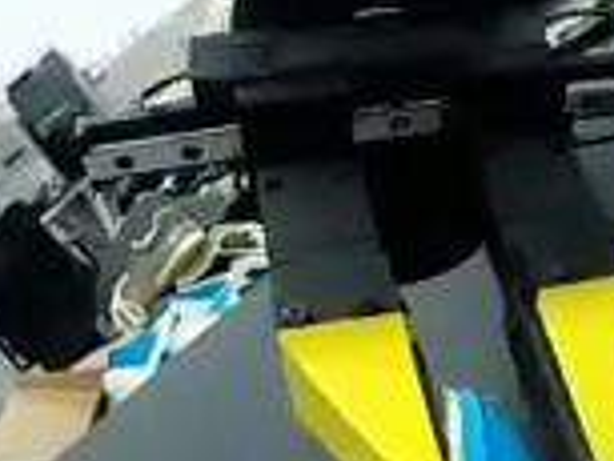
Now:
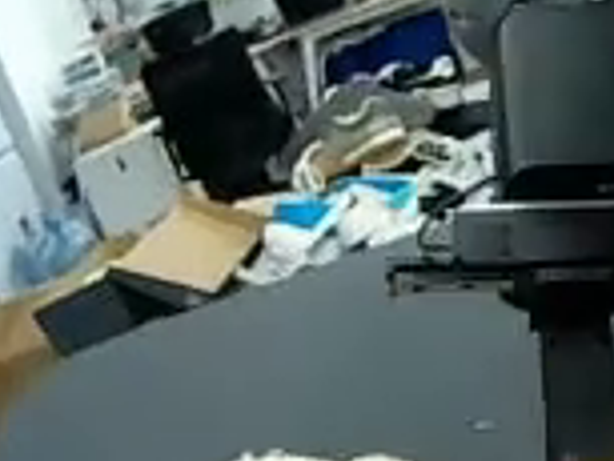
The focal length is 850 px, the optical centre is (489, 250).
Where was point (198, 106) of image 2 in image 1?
[14, 293]
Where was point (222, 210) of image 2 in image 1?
[60, 379]
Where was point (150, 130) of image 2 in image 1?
out of view
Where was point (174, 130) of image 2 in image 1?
out of view
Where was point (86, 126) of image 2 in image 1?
out of view
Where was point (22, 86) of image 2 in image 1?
out of view
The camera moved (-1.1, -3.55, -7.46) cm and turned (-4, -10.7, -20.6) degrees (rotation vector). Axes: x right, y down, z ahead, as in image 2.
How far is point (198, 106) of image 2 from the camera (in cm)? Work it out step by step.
In image 1: (14, 293)
Lens distortion: too large to triangulate
Depth by eye ≈ 343.9 cm
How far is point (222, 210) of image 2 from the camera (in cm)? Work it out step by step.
In image 1: (60, 379)
Lens distortion: too large to triangulate
Depth by eye ≈ 168.9 cm
